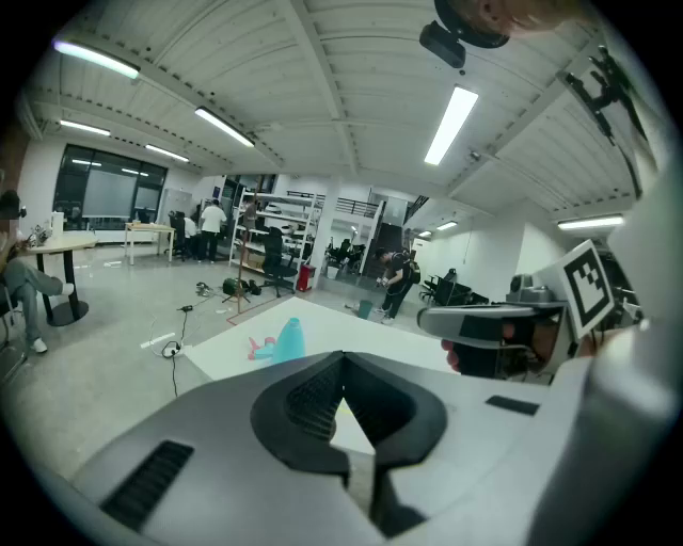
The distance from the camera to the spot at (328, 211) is 3687 mm.
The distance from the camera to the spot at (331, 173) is 3595 mm.
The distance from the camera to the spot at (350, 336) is 644 mm.
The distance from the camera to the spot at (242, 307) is 2154 mm.
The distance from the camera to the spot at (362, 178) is 3569 mm.
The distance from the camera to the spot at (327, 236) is 3753 mm.
